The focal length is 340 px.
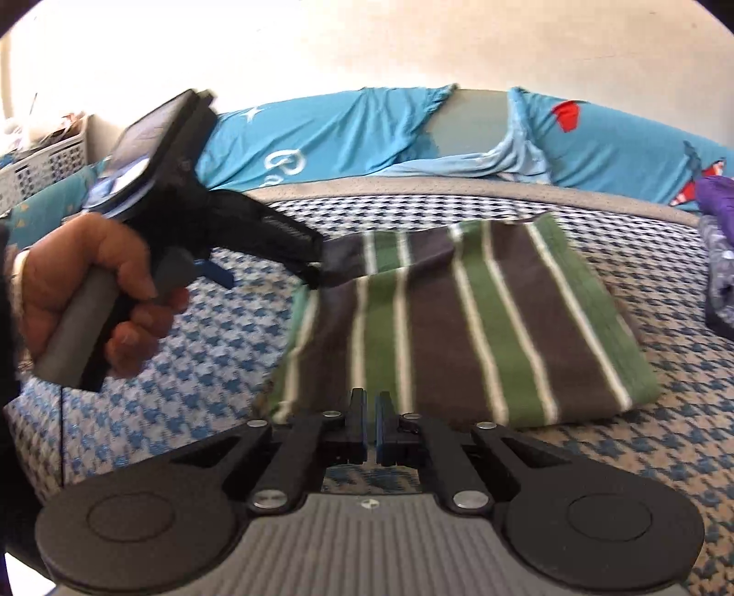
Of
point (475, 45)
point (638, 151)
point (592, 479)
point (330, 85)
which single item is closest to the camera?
point (592, 479)

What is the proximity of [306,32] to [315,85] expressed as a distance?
0.393ft

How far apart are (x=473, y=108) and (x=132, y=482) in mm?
561

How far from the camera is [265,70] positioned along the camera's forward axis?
1.705 ft

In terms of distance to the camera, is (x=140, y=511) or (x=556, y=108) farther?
(x=556, y=108)

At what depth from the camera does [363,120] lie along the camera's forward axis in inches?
18.51

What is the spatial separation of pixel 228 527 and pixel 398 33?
2.236 feet

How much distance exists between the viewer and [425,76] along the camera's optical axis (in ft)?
1.591

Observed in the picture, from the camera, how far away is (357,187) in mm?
409

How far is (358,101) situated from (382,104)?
1.53 inches

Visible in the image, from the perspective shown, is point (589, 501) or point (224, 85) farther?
point (224, 85)

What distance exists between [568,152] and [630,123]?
0.154 meters

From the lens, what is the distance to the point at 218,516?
0.048 metres

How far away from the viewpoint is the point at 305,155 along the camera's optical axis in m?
0.505

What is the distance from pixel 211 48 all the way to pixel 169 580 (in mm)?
823

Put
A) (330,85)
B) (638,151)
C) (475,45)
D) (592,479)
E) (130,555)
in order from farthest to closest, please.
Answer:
(330,85) > (475,45) > (638,151) > (592,479) > (130,555)

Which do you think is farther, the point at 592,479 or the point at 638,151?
the point at 638,151

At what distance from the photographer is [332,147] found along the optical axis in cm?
49.4

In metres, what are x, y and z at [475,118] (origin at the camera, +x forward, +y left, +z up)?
(0.439, -0.160, 0.303)

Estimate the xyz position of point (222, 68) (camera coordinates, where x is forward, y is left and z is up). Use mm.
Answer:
(522, 306, 519)

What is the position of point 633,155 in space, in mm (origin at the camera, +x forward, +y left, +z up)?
(391, -438, 270)

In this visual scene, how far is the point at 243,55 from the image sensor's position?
50.3 cm

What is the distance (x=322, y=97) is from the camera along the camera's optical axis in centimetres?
47.0
